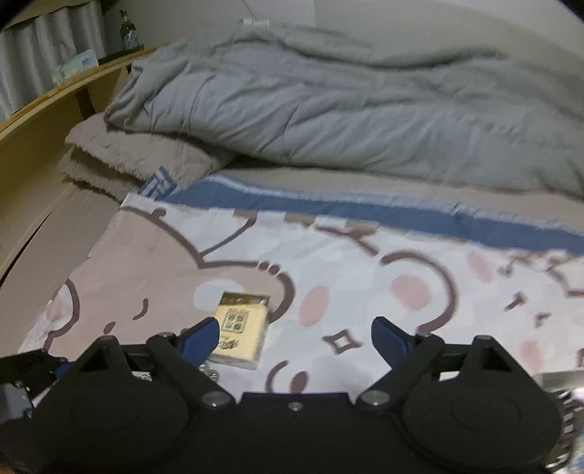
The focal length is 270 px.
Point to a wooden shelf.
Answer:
(47, 120)

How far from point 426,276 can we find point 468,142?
0.310 metres

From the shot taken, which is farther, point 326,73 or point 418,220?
point 326,73

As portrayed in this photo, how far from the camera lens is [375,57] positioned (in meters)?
0.566

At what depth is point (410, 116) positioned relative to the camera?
1.393ft

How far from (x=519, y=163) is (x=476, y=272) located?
31.0 centimetres

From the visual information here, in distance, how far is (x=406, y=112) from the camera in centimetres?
43.1

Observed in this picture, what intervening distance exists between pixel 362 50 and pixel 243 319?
2.429 ft

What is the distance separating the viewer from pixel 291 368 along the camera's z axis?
0.234 meters

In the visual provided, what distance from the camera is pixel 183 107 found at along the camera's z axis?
0.423 metres

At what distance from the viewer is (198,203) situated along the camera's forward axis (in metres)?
0.393

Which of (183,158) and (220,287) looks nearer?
(220,287)

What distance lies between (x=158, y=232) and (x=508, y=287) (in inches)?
18.96

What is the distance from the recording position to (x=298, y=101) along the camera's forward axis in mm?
443

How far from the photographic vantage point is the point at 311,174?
0.486 metres

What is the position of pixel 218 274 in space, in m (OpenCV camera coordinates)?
(-0.099, 0.025, 0.324)

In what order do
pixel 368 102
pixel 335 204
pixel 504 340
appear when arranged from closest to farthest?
pixel 504 340 < pixel 335 204 < pixel 368 102

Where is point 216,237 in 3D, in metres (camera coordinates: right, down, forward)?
(-0.113, -0.022, 0.363)
